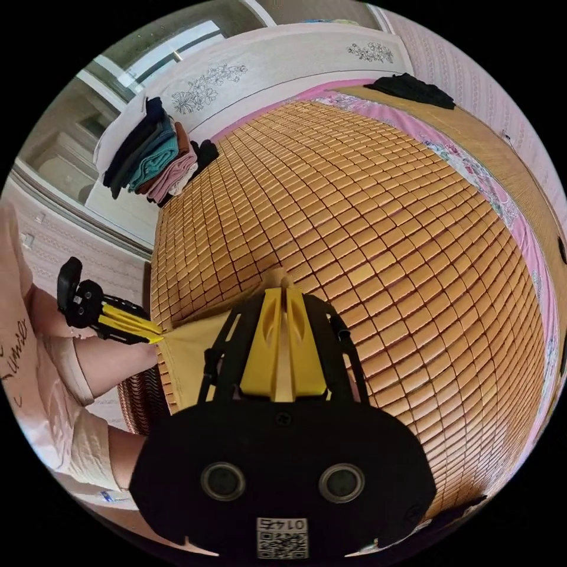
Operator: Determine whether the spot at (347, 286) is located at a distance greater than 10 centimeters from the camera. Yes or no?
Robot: yes
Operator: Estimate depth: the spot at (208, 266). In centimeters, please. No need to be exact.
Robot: 31 centimeters
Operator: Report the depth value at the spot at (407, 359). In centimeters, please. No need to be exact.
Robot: 16 centimeters
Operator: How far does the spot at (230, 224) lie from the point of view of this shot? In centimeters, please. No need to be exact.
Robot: 32 centimeters
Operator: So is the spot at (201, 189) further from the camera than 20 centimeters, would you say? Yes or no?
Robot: yes
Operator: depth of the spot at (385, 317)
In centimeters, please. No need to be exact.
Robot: 19 centimeters
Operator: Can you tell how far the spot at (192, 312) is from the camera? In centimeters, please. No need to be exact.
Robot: 29 centimeters
